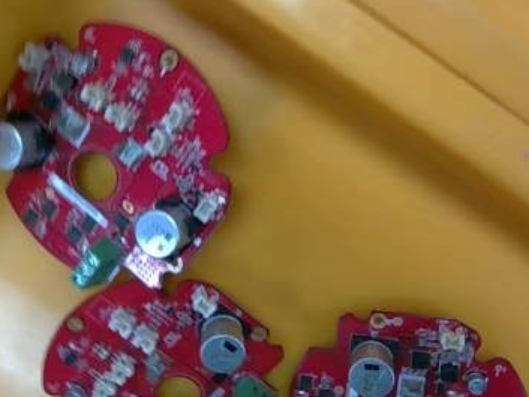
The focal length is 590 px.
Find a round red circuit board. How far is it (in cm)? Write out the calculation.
Pixel: (159, 129)
Edge pixels: (108, 23), (121, 266)
Size in the image = sqrt((121 - 108)^2 + (266 - 23)^2) = 243 px
True size: about 8.5 cm
Depth = focal length * true size / size in the image = 590 * 8.5 / 243 = 20.6 cm
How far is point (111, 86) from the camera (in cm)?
20.2
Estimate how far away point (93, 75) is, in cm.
20.4
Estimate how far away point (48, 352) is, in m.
0.225
